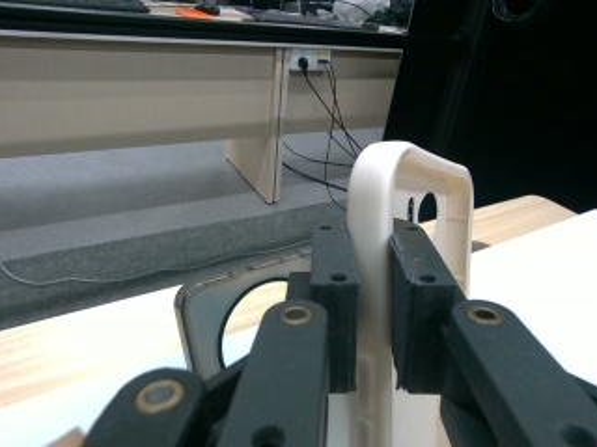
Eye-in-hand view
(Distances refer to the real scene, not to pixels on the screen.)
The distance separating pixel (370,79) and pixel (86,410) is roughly 5.4 ft.
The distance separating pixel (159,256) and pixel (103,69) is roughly 2.1 ft.
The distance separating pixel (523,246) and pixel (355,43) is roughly 2.9 ft.
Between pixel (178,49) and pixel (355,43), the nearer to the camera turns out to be pixel (355,43).
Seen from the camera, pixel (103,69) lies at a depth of 4.3 ft.
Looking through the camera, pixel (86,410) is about 0.9 ft away.
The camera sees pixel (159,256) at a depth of 4.9 ft.
